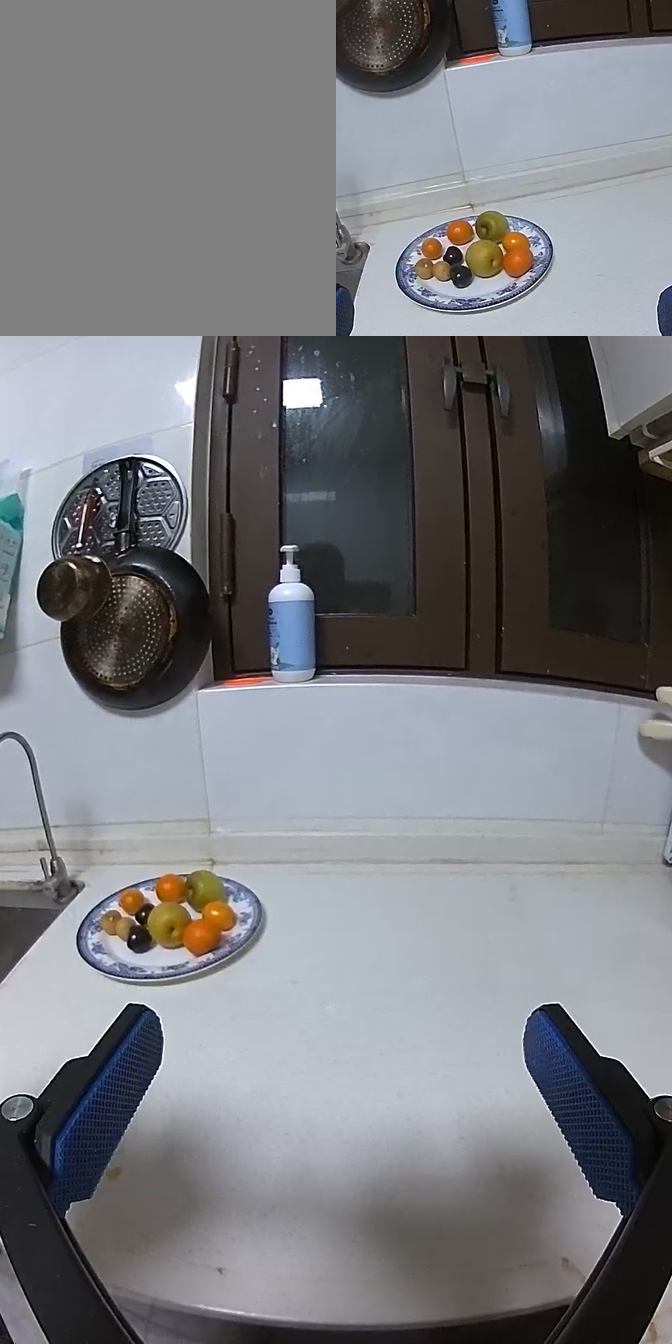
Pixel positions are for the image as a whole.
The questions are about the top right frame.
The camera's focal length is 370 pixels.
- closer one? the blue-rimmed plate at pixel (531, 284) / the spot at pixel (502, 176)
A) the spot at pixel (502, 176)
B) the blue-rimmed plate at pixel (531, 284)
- B
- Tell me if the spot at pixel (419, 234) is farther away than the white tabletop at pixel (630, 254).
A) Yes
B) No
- A
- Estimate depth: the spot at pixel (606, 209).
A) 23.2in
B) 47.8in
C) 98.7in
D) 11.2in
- A
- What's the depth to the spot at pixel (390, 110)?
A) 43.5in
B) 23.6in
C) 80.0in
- B
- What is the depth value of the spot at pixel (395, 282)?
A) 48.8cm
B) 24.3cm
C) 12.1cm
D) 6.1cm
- A
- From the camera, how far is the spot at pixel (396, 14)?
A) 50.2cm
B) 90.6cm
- A
